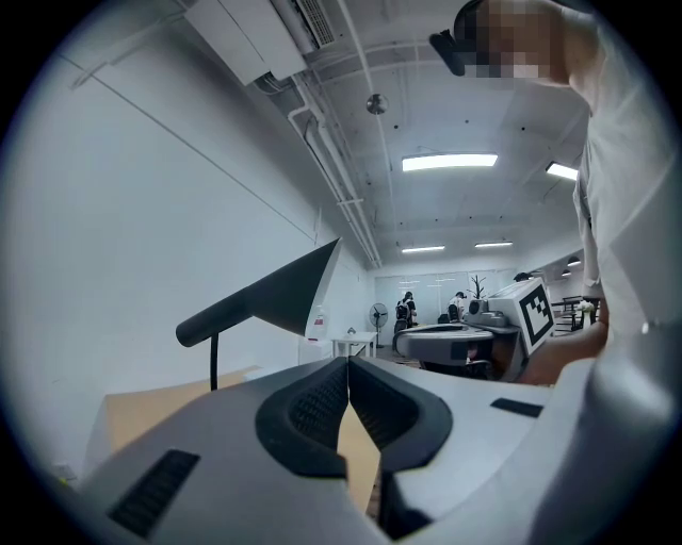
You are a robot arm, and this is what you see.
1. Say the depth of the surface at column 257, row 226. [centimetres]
124.0 centimetres
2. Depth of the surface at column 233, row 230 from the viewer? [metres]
1.017 metres
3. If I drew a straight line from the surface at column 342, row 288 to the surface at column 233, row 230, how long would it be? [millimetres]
2379 millimetres
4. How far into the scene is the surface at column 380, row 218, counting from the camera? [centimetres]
445.1 centimetres
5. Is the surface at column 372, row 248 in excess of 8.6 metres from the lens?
no
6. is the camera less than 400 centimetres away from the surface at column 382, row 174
yes
